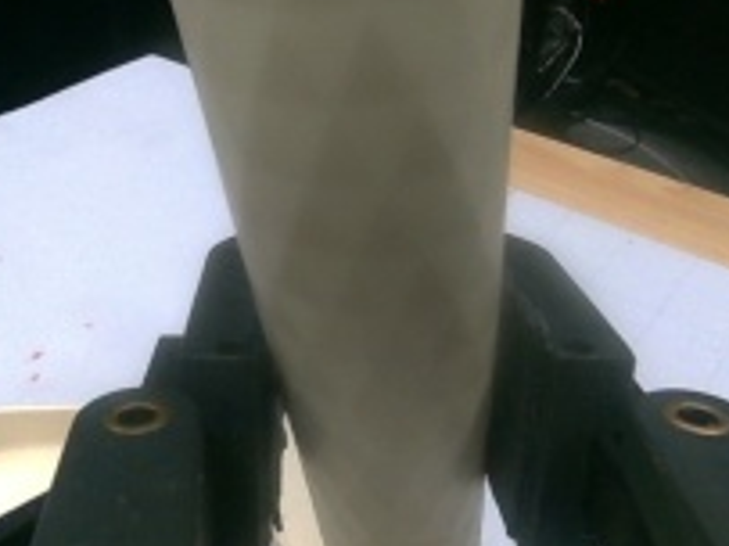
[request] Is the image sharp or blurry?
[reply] Somewhat blurry
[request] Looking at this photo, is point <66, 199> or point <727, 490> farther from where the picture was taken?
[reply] point <66, 199>
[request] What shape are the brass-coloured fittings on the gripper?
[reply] Round
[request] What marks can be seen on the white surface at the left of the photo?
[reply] There are a few small red marks on it.
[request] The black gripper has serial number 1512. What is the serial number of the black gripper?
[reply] The black gripper's serial number is 1512.
